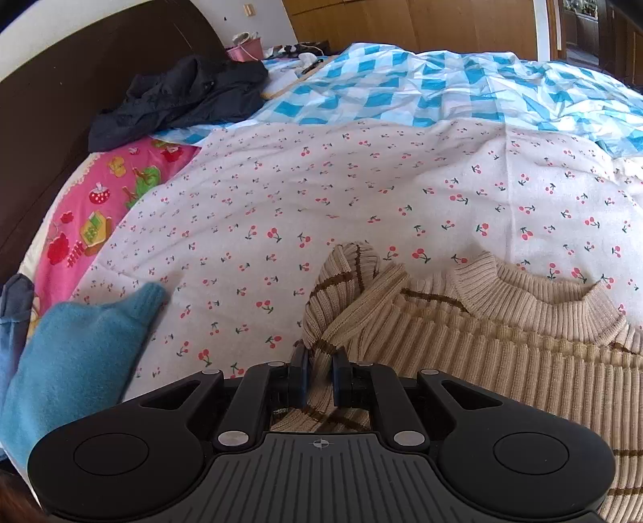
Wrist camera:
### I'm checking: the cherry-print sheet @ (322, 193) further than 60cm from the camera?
no

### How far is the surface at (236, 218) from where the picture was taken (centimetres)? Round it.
36cm

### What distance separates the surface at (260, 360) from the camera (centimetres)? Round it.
25cm

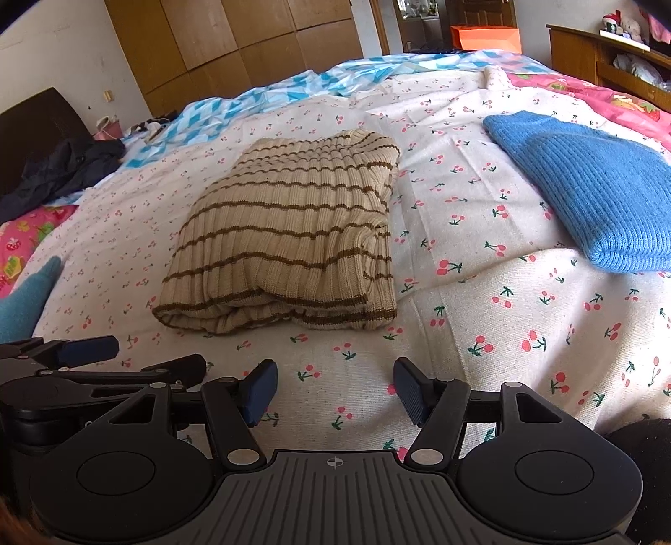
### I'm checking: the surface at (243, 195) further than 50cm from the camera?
no

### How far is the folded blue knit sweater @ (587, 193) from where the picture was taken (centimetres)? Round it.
16cm

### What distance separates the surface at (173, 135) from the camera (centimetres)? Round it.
98cm

